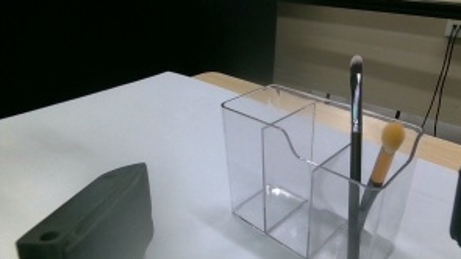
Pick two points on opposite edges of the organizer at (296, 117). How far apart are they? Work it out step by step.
Actual span ≈ 13.2 cm
Opposite edges: (227, 160), (404, 211)
Apparent span = √((404 - 227)² + (211 - 160)²) = 184 px
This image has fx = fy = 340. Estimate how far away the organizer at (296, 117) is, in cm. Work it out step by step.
Depth = focal length × actual span / apparent span = 340 × 13.2 / 184 = 24.4 cm
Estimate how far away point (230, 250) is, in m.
0.256
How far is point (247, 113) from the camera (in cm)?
26.3
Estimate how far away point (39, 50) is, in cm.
100.3
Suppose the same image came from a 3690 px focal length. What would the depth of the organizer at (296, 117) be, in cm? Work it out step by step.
Depth = focal length × actual span / apparent span = 3690 × 13.2 / 184 = 264.7 cm
